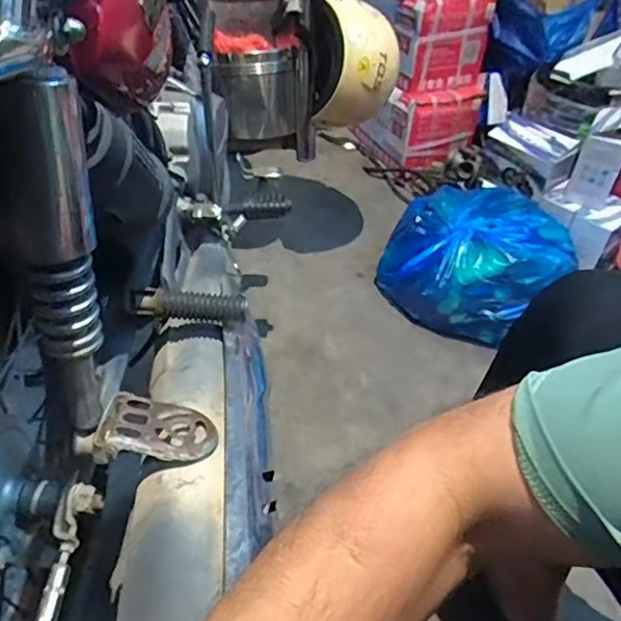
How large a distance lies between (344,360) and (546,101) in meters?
0.744

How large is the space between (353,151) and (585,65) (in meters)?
0.624

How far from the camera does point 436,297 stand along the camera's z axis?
42.98 inches

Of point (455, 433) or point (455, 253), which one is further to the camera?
point (455, 253)

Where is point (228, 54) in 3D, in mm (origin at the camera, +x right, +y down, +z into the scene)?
(-142, -444, 1008)

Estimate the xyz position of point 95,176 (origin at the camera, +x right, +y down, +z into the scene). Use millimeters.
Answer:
(-159, -99, 424)

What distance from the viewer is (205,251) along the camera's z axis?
81.4 centimetres

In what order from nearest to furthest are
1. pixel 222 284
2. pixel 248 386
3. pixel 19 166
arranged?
pixel 19 166, pixel 248 386, pixel 222 284

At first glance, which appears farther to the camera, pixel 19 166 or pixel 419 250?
pixel 419 250

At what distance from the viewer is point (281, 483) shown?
2.854ft

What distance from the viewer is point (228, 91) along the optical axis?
3.373 feet

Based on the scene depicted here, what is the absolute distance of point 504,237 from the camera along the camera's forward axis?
1075mm

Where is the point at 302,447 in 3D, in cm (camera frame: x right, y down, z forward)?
(-1.3, 21.5, 91.4)

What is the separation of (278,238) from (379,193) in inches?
12.98

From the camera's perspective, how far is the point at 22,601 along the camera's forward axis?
23.31 inches

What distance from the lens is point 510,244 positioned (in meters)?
1.064

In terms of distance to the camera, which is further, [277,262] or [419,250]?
[277,262]

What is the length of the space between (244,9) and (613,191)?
0.812 metres

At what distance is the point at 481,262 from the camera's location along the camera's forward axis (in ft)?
3.456

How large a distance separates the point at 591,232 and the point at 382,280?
1.454 feet

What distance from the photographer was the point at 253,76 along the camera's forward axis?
1023 mm

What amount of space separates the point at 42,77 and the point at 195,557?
31.8 cm

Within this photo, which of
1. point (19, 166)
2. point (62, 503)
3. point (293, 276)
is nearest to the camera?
point (19, 166)
